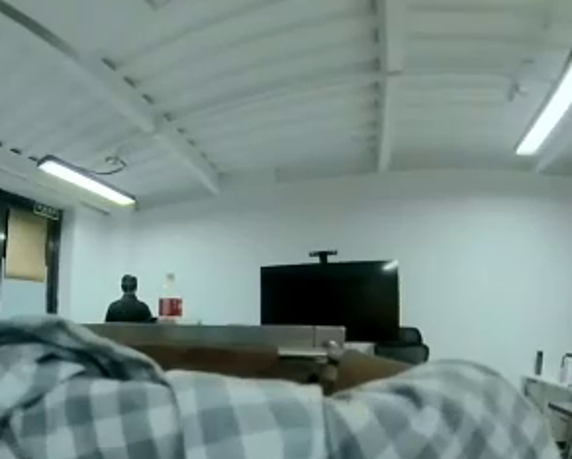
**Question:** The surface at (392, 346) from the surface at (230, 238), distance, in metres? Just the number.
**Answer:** 2.01

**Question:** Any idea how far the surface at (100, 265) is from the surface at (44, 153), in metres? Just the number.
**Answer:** 1.56

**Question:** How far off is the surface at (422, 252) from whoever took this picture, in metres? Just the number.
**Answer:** 3.06

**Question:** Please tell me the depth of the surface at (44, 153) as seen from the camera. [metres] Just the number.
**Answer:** 2.55

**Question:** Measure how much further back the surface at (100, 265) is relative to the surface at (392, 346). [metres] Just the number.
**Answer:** 0.61

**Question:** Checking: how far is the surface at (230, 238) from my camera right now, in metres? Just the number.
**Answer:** 3.46

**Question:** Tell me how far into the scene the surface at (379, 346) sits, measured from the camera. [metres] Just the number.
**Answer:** 2.72

